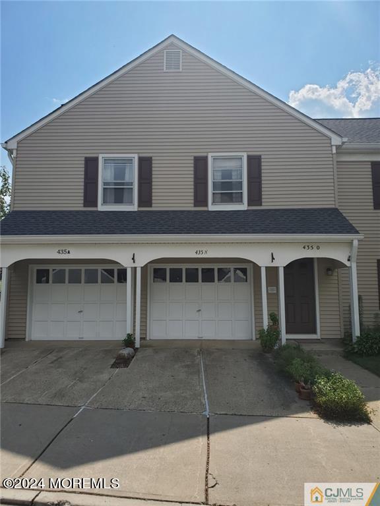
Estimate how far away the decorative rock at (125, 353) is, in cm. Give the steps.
Endpoints: (117, 354), (135, 352)
Physical size ≈ 40.2 cm
Size in pixels = √((135 − 117)² + (354 − 352)²) = 18 px
Focal length ≈ 280 px
Depth = focal length × physical size ÷ size in pixels = 280 × 40.2 ÷ 18 = 625.3 cm
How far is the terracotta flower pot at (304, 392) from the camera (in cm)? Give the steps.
Endpoints: (303, 384), (303, 399)
Physical size ≈ 25.9 cm
Size in pixels = 399 − 384 = 15 px
Depth = focal length × physical size ÷ size in pixels = 280 × 25.9 ÷ 15 = 483.5 cm
